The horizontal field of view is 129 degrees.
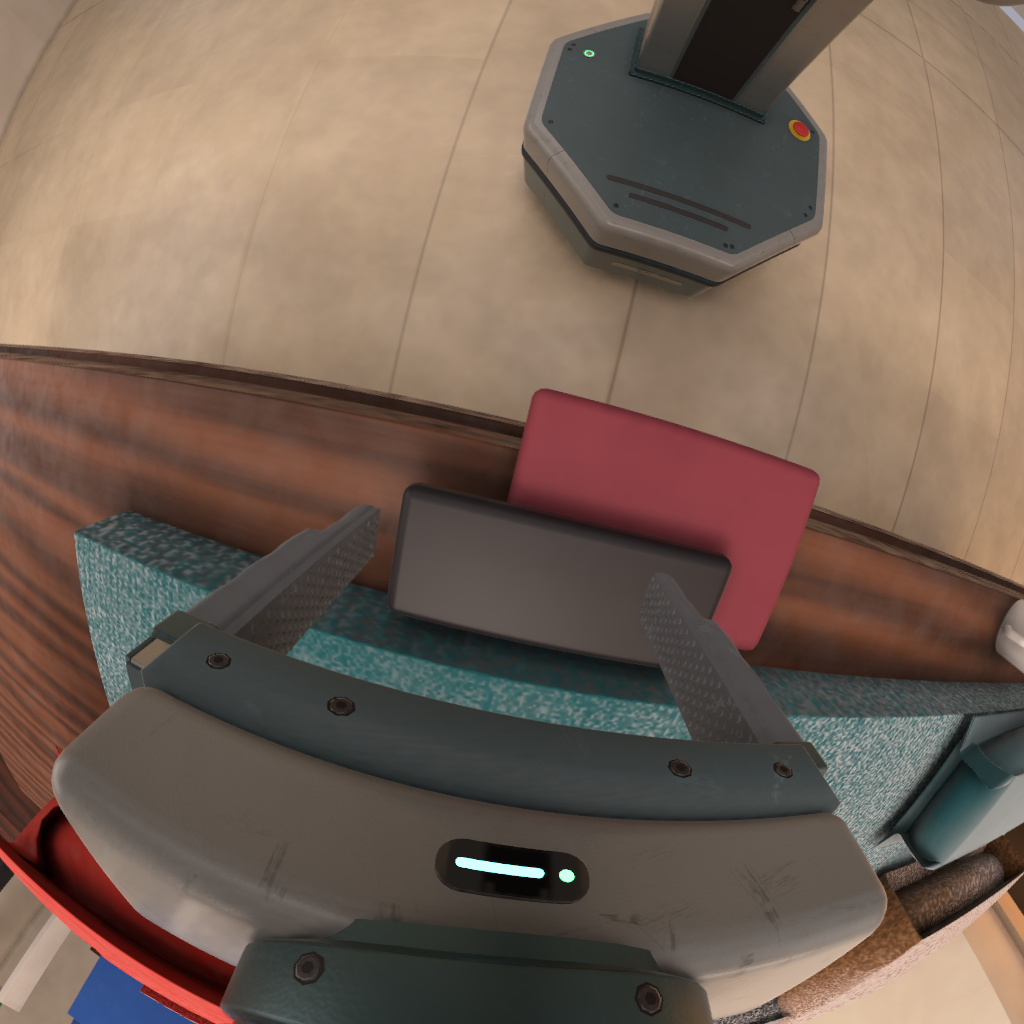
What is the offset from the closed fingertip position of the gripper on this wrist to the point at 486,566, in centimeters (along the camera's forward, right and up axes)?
(7.0, -1.6, -0.9)

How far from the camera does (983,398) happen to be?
82.8 cm

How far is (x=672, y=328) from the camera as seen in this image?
85.9 centimetres

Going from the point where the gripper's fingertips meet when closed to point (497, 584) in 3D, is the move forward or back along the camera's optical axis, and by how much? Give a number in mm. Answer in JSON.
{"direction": "forward", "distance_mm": 73}

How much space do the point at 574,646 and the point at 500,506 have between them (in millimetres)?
105

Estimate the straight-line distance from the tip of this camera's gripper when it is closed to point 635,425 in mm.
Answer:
128

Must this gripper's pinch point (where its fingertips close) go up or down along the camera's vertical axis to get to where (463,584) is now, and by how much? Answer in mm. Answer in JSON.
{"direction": "down", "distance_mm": 21}

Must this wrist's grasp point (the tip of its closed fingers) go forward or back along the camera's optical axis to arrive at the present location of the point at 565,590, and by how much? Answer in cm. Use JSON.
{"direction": "forward", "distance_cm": 7.2}

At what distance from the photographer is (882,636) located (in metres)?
0.34

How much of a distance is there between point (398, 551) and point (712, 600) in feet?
0.68

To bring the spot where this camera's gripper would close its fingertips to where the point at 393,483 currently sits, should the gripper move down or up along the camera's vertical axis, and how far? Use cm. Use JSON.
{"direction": "up", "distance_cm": 4.5}

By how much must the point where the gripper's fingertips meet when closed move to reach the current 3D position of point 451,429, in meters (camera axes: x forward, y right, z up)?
(0.128, -0.046, 0.086)

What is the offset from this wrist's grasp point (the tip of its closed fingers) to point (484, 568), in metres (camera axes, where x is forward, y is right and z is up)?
(0.070, -0.017, -0.010)

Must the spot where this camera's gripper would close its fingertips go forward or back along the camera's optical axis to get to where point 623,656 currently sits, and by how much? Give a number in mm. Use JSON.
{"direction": "forward", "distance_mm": 84}

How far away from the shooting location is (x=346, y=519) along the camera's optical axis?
0.580 feet

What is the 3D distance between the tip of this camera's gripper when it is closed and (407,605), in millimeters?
110

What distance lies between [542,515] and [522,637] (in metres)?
0.08

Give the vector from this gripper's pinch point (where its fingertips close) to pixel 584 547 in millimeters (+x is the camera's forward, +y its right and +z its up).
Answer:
(64, 43, 3)

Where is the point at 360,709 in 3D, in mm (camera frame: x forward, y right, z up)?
(66, -25, -32)

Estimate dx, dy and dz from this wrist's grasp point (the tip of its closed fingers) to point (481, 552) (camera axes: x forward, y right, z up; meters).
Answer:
(0.067, -0.019, 0.000)
